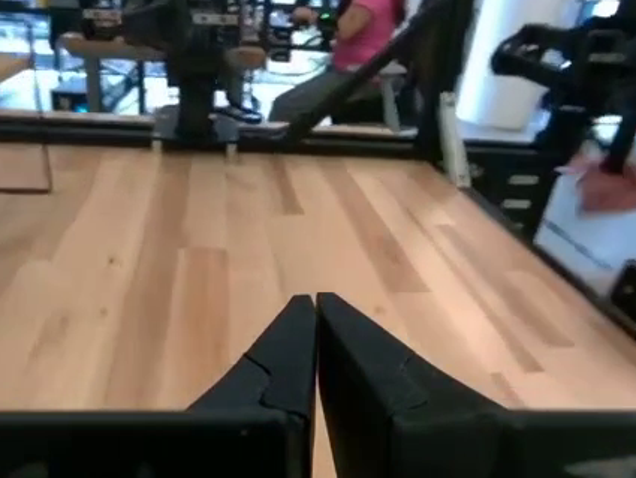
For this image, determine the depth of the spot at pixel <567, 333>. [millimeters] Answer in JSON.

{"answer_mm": 408}

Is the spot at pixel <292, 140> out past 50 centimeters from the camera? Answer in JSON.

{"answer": true}

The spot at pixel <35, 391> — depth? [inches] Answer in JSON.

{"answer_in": 10.9}

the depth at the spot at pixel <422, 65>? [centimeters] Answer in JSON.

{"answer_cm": 73.7}

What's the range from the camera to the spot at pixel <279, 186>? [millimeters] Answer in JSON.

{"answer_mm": 617}

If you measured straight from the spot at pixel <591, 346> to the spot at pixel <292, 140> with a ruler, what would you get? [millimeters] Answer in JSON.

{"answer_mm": 484}

